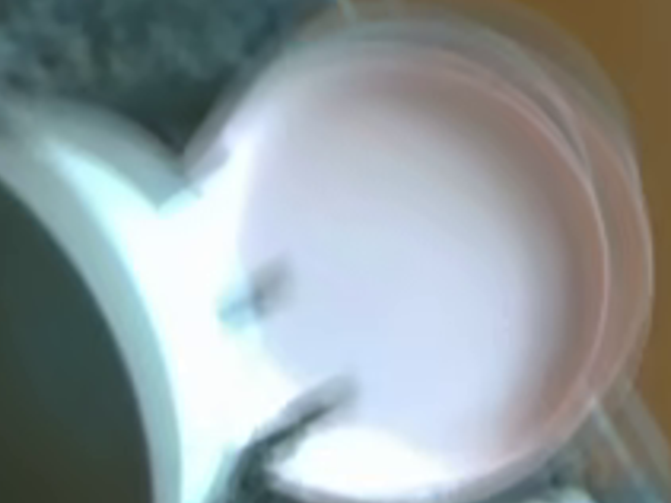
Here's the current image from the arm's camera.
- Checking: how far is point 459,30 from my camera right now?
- ~18.1in
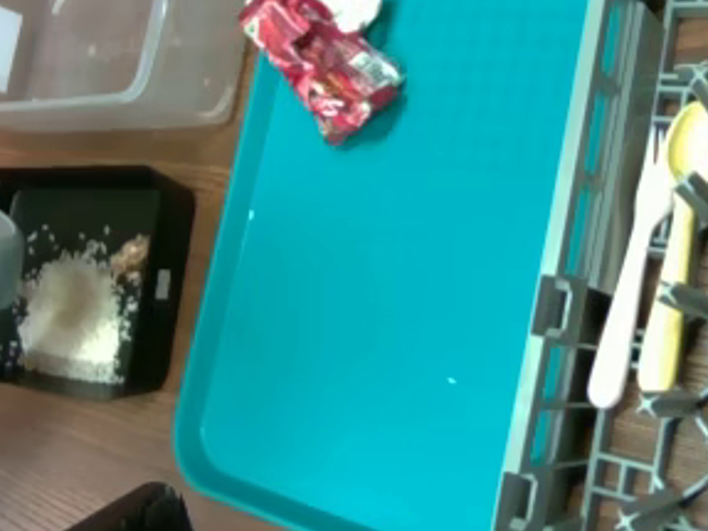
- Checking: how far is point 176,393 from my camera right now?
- ~26.2in
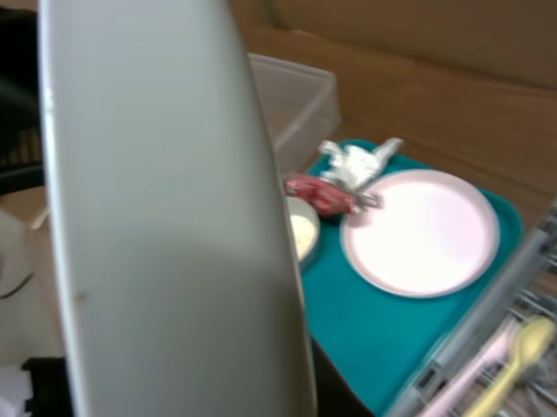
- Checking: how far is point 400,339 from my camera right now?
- ~17.5in
